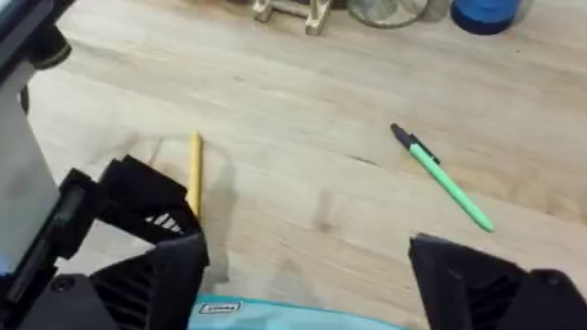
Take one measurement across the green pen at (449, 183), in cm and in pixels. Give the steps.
Physical span ≈ 14.6 cm
Opposite edges: (393, 123), (492, 229)
Span in pixels = sqrt((492 - 393)^2 + (229 - 123)^2) = 145 px
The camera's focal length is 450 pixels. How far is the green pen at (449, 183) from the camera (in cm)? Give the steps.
Distance = focal length * physical span / span in pixels = 450 * 14.6 / 145 = 45.3 cm
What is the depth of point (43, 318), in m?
0.12
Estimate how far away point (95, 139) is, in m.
0.49
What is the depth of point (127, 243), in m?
0.44
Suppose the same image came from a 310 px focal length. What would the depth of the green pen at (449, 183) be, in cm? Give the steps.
Distance = focal length * physical span / span in pixels = 310 * 14.6 / 145 = 31.2 cm
